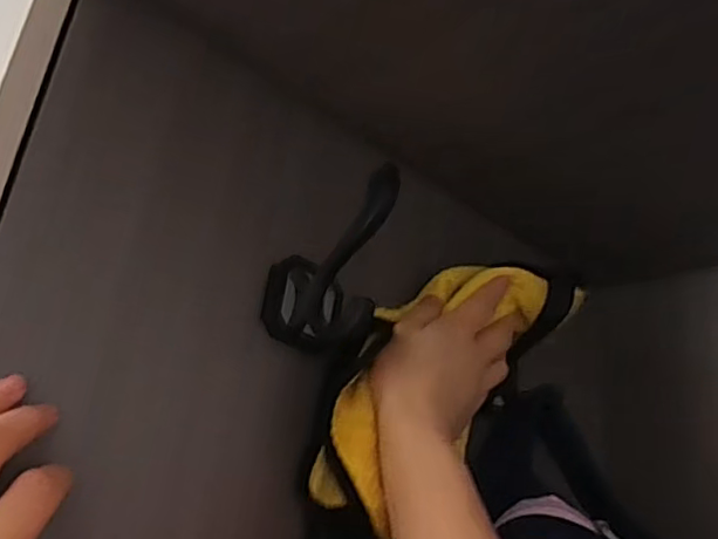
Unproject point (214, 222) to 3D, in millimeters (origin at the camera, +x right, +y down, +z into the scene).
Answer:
(-86, -28, 405)

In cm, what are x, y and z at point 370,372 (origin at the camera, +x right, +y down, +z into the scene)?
(0.7, 6.4, 42.6)

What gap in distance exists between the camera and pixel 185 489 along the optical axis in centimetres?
35.7

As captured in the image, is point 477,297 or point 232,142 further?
point 477,297

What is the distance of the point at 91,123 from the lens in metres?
0.36

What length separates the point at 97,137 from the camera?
1.192 ft

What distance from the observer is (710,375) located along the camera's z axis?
2.086 feet

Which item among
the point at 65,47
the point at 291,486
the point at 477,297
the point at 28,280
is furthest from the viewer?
the point at 477,297

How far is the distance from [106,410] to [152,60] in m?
0.19

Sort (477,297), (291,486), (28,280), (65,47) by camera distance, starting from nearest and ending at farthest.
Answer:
1. (28,280)
2. (65,47)
3. (291,486)
4. (477,297)

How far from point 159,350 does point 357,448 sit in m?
0.12

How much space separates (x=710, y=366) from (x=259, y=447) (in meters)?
0.45

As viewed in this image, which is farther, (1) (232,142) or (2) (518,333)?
(2) (518,333)

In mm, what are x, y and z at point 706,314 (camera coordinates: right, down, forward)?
(327, 42, 652)

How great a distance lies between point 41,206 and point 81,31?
4.02 inches

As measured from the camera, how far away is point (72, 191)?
1.143ft

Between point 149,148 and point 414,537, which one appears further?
point 149,148

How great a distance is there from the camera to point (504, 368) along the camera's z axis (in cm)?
49.5

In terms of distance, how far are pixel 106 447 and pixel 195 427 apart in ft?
0.16

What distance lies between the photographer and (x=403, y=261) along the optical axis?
0.52 m

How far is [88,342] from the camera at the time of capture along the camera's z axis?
1.102 feet

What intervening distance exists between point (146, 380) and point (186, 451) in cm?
4.4

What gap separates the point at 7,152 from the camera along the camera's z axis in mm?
326
